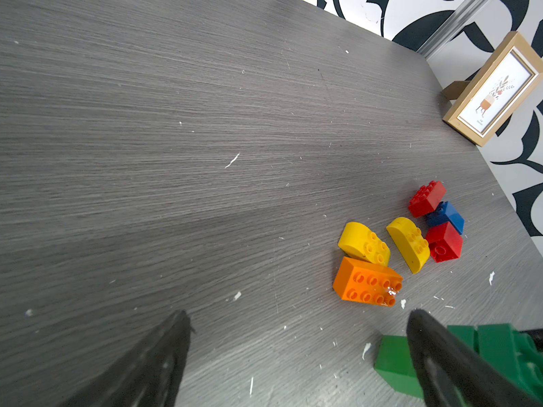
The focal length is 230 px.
Is the distance from the camera to the spot at (470,128) smaller than the distance from the camera to the spot at (119,85)? Answer yes or no.
Answer: no
Is the distance from the camera to the spot at (166,358) smaller than the distance from the camera to the spot at (108,35)? Answer yes or no.
Answer: yes
Is the distance from the camera to the spot at (461,18) smaller than the distance from the camera to the spot at (390,230)? Answer yes or no.
Answer: no
